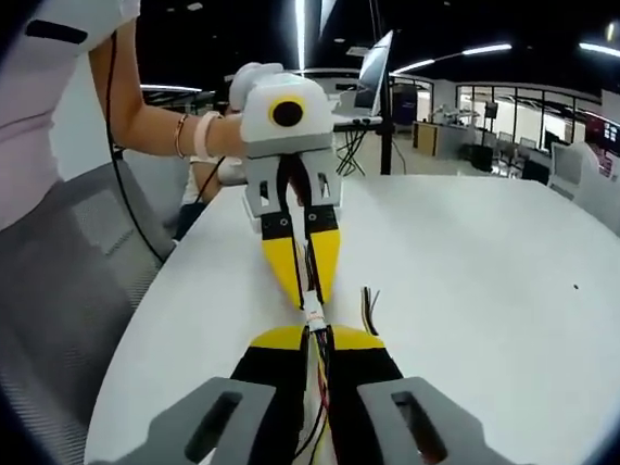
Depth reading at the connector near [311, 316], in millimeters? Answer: 136
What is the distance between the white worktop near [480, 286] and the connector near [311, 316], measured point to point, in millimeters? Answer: 210
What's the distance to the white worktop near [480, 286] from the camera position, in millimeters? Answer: 207
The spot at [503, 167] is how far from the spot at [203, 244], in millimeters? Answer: 5372
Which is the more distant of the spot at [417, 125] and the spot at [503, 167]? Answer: spot at [417, 125]
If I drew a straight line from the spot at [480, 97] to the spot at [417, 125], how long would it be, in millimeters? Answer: 2401
